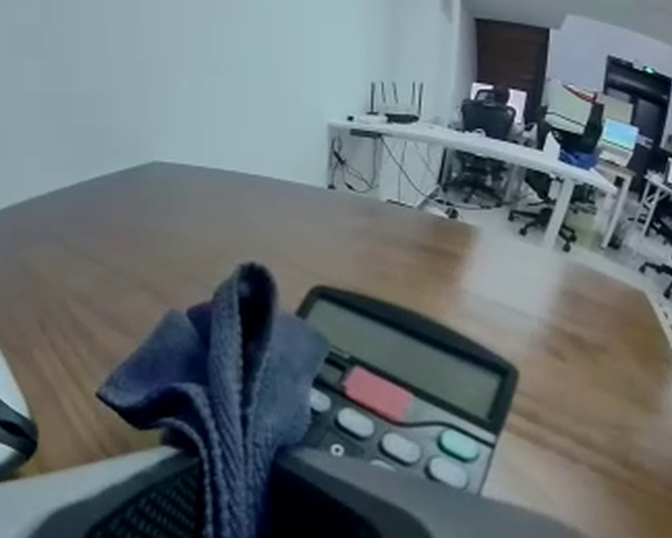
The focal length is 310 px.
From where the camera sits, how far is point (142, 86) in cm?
62.0

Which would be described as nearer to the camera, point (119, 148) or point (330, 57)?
point (119, 148)

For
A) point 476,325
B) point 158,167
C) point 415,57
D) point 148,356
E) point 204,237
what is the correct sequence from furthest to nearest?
1. point 415,57
2. point 158,167
3. point 204,237
4. point 476,325
5. point 148,356

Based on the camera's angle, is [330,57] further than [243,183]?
Yes

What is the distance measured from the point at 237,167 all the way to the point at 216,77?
29.9 centimetres

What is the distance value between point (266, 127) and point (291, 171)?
0.790 ft

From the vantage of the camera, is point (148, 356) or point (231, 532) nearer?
point (231, 532)

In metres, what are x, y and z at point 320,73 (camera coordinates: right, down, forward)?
(-0.029, -0.830, 1.246)

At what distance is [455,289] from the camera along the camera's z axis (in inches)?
12.07

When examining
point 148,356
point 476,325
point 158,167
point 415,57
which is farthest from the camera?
point 415,57

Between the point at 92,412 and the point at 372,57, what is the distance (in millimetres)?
1926

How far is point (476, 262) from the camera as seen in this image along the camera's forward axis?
0.358 metres

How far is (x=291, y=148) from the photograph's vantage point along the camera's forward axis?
4.029 ft

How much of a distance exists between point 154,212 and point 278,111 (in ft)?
2.839

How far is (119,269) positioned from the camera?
0.872 ft

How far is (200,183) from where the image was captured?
0.525 m

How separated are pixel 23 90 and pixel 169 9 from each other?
1.417 feet

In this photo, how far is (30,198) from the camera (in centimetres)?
45.0

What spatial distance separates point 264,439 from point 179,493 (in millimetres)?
32

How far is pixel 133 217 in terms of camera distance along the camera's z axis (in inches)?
15.02

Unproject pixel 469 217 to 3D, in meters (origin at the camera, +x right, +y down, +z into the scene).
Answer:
(1.100, -0.420, 2.606)

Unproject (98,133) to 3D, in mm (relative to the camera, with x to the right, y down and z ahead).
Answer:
(-529, -332, 560)

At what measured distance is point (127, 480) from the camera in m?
0.060
